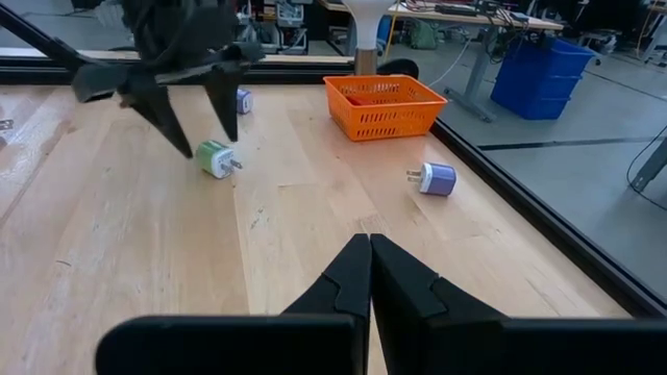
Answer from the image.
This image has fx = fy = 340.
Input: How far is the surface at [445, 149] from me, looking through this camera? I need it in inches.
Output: 18.8 inches.
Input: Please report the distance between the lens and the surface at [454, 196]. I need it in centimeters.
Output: 38.7 centimeters.
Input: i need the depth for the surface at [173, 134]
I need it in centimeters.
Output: 32.4 centimeters.
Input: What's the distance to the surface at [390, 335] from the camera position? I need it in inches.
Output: 3.1 inches.
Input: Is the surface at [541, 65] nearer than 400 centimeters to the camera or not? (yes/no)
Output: Yes.
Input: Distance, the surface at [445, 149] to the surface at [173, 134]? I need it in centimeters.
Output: 34.8 centimeters.
